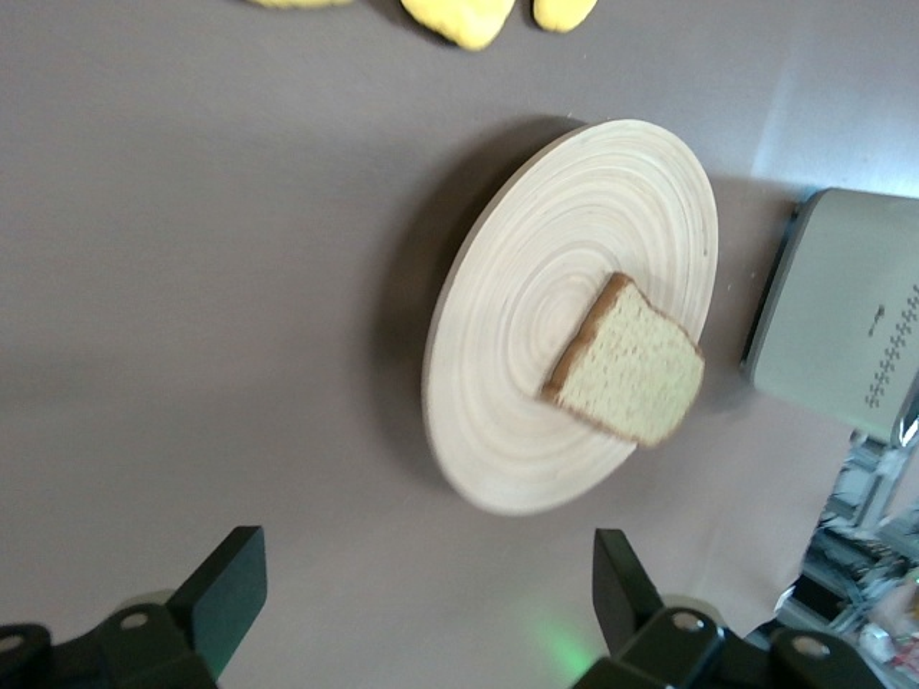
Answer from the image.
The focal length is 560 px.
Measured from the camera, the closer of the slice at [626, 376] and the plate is the plate.
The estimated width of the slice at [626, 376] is 10.5 centimetres.
